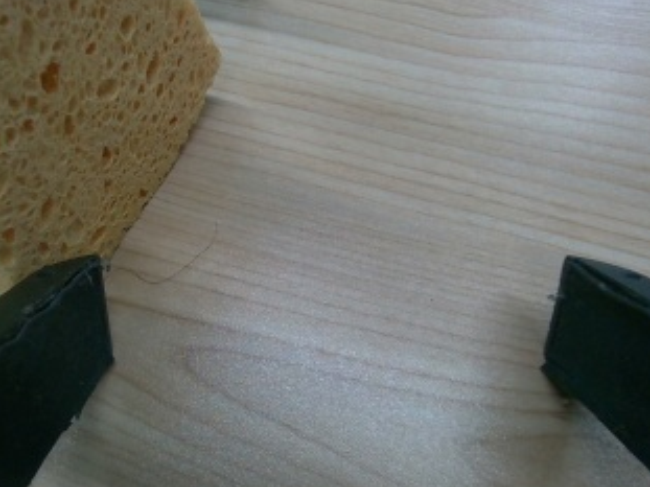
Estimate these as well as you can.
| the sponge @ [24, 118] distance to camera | 0.067 metres. |
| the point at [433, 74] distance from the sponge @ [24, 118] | 0.108 metres. |
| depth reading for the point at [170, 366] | 0.093 metres. |
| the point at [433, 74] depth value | 0.135 metres. |
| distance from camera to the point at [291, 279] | 0.103 metres. |
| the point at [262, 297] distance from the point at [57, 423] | 0.047 metres. |
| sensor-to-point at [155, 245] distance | 0.104 metres. |
